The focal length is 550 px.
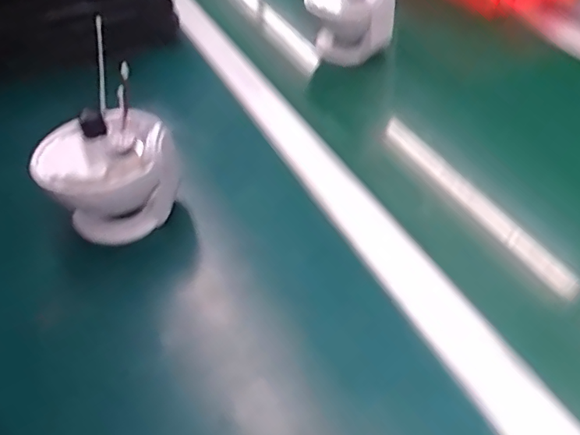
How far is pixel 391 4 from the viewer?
69.3 centimetres

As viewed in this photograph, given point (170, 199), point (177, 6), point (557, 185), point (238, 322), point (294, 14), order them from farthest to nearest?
point (294, 14), point (557, 185), point (177, 6), point (170, 199), point (238, 322)

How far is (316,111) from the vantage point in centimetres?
83.1

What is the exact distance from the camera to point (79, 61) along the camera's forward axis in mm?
759

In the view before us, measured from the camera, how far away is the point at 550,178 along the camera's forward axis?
3.460 ft

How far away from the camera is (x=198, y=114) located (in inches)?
25.25

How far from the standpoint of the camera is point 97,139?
0.494 meters

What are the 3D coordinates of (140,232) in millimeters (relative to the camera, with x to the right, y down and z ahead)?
(-143, 15, 537)

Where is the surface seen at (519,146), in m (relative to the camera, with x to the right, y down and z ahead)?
(0.434, -0.135, 1.032)

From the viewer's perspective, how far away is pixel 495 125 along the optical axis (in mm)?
1017

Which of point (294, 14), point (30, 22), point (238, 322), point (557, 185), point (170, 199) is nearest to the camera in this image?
point (238, 322)

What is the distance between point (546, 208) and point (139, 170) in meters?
0.885

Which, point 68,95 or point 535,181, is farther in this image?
point 535,181

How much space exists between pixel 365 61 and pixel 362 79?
0.138 ft

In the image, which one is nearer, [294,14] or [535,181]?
[535,181]

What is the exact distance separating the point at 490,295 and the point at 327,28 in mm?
590

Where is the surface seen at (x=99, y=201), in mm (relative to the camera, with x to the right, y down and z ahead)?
(-166, -14, 486)

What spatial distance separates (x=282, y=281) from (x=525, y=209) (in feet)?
2.563

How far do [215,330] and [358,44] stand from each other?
1.504ft

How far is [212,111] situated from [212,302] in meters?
0.268

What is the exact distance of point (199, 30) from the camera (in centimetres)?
73.9

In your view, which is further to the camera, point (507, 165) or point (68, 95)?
point (507, 165)

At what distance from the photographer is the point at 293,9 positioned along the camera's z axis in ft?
4.694
